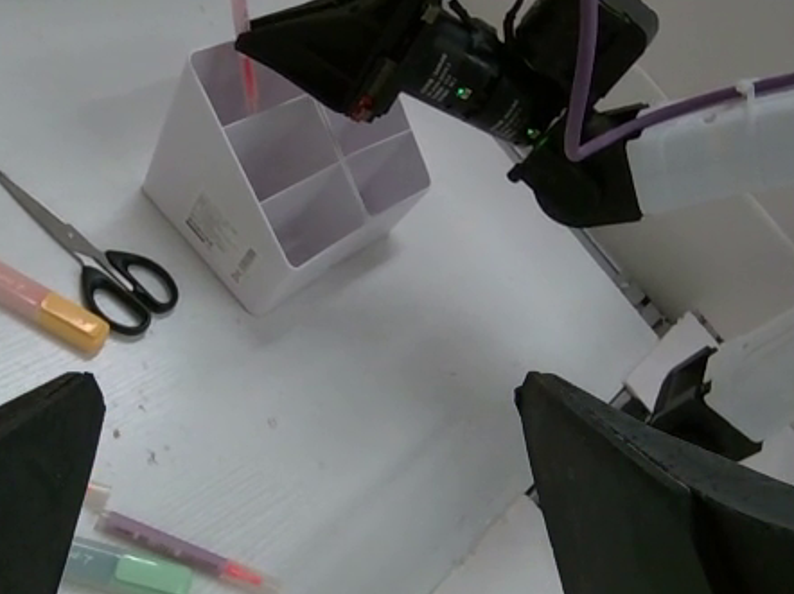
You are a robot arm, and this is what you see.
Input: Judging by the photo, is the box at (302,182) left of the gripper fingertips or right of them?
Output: left
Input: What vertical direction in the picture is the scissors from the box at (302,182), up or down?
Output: down
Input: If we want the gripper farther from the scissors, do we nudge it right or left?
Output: right
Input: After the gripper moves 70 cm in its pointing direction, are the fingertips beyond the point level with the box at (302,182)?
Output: yes
